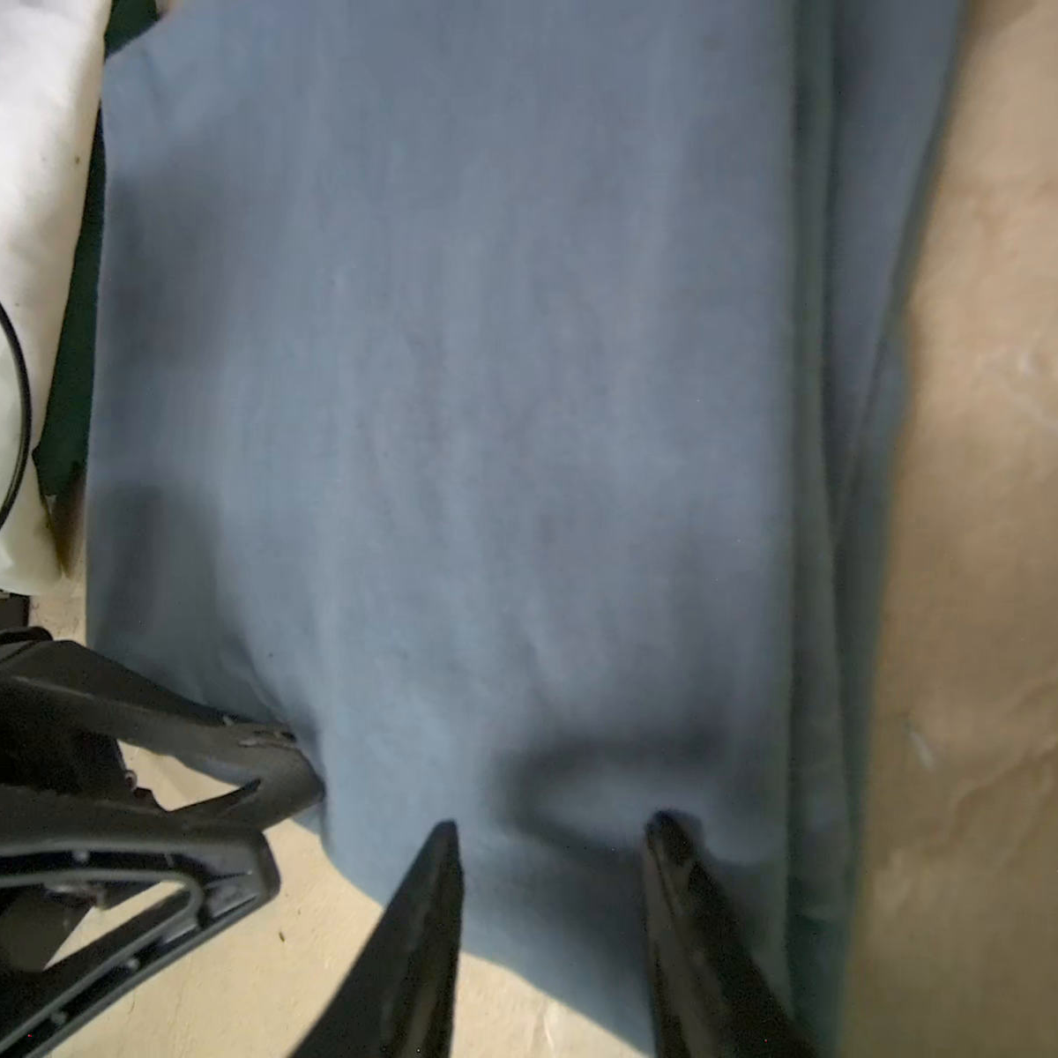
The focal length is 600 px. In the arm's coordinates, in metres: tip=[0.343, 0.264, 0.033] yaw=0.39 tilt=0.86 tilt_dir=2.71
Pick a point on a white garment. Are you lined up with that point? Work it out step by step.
White garment: pixel (1, 63)
Going straight down, the gripper lands at: (578, 844)
Error right in the picture: about -0.254 m
Error up in the picture: about 0.247 m
Picture right, in the arm's axes = (cos(yaw), sin(yaw)) = (cos(0.39), sin(0.39)) = (0.925, 0.380)
Picture up, in the arm's axes = (-sin(yaw), cos(yaw)) = (-0.380, 0.925)
Move = error right * picture right + error up * picture up = -0.254 * (0.925, 0.380) + 0.247 * (-0.380, 0.925) = (-0.329, 0.132) m
Goal = tip + move = (0.343, 0.264) + (-0.329, 0.132) = (0.014, 0.396) m
Distance to move = sqrt((-0.329)^2 + 0.132^2) = 0.354 m
Lined up (within 0.02 m)? 0.354 >= 0.02, so no
